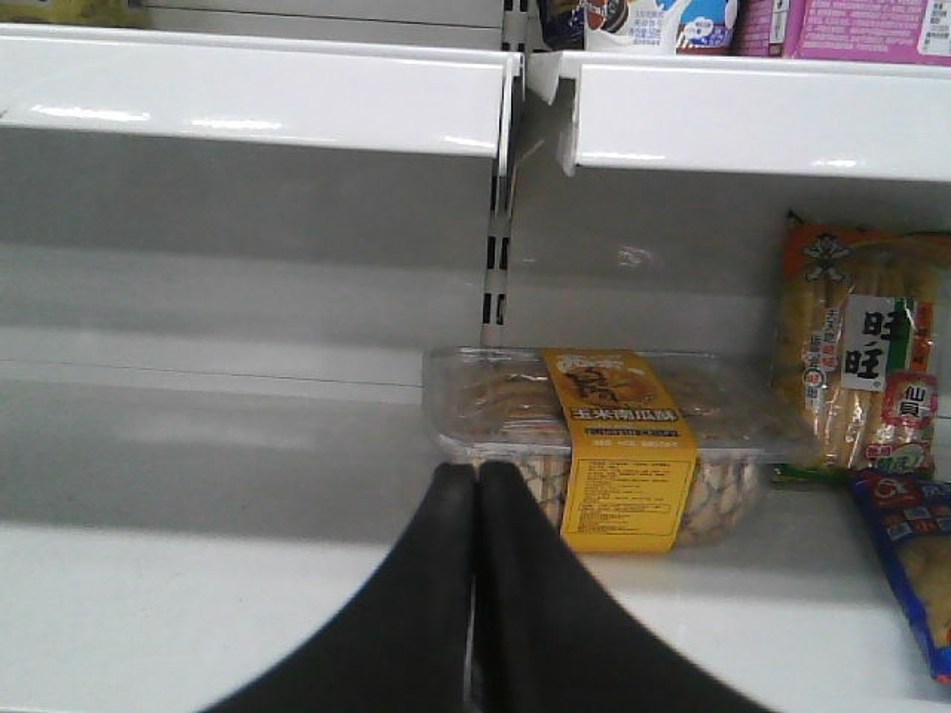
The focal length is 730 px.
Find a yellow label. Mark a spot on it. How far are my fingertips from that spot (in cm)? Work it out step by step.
Where the fingertips would meet: at (473, 516), depth ≈ 12.0 cm
Yellow label: at (632, 438), depth ≈ 42.5 cm
Forward = object depth − fingertip depth = 42.5 − 12.0 = 30.5 cm
Right of the fingertips ≈ 9.2 cm
Down from the fingertips ≈ 3.1 cm
Distance = √(forward² + right² + down²) = √(30.5² + 9.2² + 3.1²) = 32.0 cm
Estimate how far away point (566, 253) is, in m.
0.60
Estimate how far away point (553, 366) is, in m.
0.52
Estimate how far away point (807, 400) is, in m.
0.55
